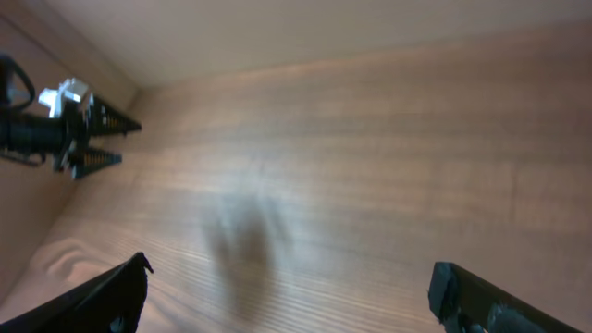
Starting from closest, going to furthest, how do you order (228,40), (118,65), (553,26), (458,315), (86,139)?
(458,315) → (86,139) → (553,26) → (228,40) → (118,65)

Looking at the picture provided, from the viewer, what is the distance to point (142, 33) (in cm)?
84.1

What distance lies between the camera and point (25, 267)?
2.660 feet

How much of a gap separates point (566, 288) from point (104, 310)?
18.70 inches

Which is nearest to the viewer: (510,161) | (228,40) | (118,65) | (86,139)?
(86,139)

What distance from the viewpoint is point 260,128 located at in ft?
2.34

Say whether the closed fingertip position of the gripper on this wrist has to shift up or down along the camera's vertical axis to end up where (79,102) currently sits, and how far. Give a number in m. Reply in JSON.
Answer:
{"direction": "up", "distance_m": 0.132}

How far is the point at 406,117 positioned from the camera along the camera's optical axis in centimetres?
56.1

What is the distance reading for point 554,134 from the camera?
44.1 centimetres

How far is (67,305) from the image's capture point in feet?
0.21

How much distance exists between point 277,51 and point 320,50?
116mm

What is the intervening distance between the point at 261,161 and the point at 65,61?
714mm

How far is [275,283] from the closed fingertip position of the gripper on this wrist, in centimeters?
43.8

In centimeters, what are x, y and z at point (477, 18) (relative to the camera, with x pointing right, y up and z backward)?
(34.9, 27.9, -56.0)

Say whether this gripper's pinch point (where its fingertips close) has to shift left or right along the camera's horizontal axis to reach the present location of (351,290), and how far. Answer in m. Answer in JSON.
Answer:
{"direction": "right", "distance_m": 0.088}

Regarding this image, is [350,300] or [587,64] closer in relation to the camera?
[350,300]

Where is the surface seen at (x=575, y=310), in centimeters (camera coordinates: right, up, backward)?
(32.1, -16.4, -33.9)

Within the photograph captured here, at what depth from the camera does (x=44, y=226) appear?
847mm

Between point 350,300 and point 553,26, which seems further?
point 553,26

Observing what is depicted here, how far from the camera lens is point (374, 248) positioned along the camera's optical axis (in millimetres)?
465

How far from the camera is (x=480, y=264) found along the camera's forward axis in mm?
397

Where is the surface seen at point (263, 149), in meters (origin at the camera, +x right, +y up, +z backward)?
(-0.066, 0.037, -0.673)

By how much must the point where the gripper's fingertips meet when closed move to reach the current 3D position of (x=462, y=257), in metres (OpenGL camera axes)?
(0.234, -0.091, -0.315)

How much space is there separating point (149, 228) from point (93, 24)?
63.0cm

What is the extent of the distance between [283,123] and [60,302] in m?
0.64

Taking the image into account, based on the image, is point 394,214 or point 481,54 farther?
point 481,54

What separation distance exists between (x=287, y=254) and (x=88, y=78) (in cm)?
87.5
